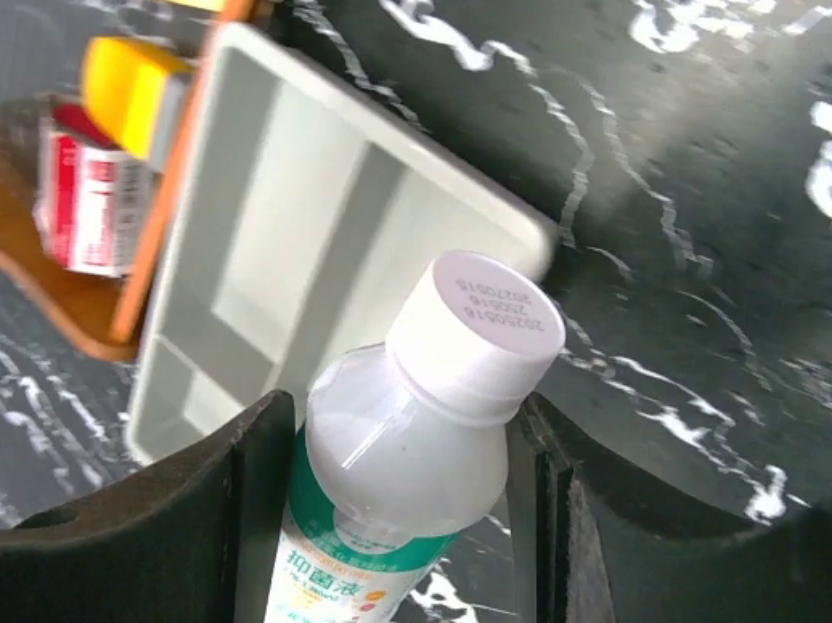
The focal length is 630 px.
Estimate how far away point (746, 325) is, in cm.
20.3
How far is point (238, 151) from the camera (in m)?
0.261
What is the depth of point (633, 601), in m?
0.065
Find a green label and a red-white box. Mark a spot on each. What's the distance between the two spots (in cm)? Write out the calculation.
Green label: at (336, 535), depth: about 12.7 cm
Red-white box: at (93, 188), depth: about 28.2 cm
Offset across the image: about 17.0 cm
Depth offset = 28.2 - 12.7 = 15.5 cm
Distance = sqrt(offset across the image^2 + depth offset^2) = sqrt(17.0^2 + 15.5^2) = 23.0 cm
